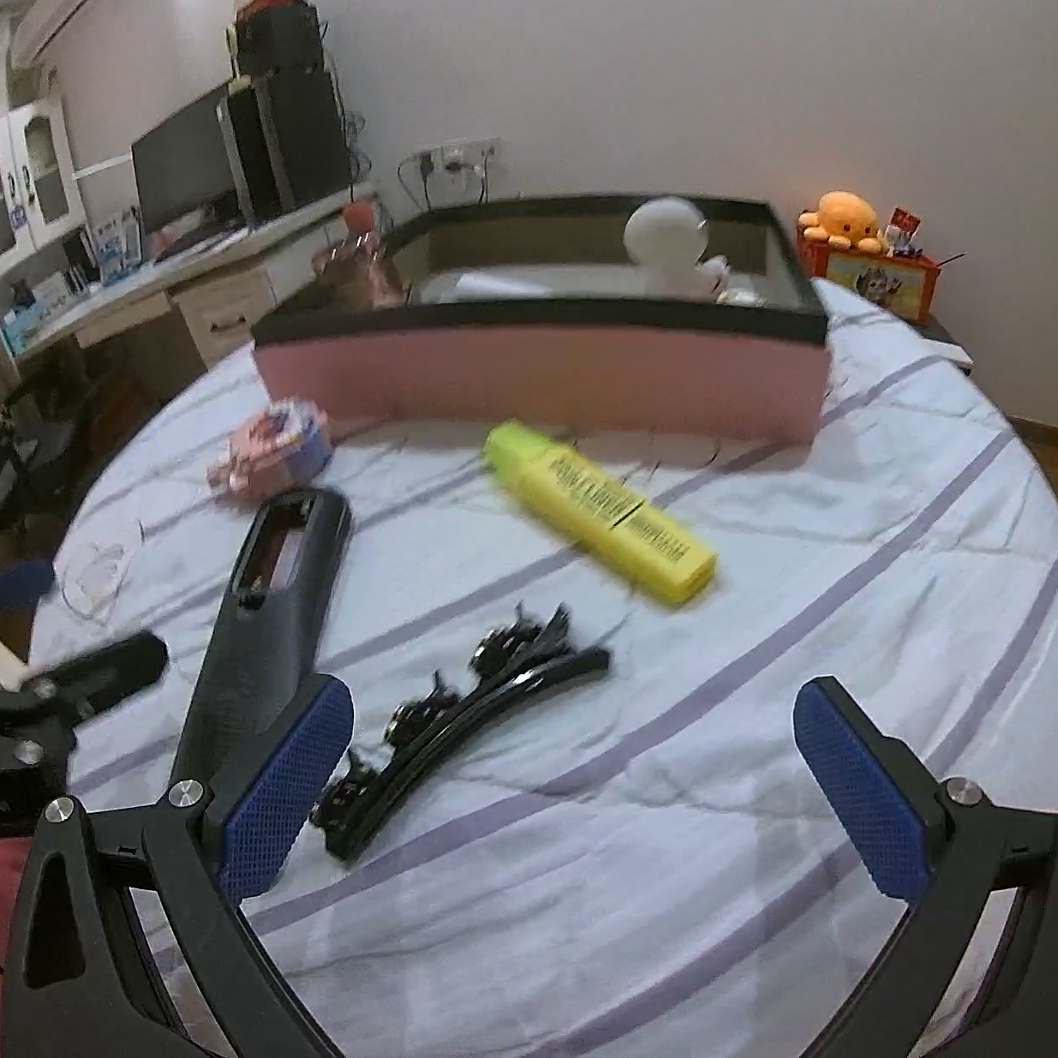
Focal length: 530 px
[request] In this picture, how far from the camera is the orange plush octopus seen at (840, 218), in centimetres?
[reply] approx. 87.9 centimetres
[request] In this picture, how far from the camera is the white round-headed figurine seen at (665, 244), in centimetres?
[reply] approx. 25.1 centimetres
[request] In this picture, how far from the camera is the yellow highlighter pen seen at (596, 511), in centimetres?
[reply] approx. 17.0 centimetres
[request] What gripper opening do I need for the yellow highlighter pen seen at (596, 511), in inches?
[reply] approx. 1.0 inches
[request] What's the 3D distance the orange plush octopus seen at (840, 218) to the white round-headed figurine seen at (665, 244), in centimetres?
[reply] approx. 97.3 centimetres
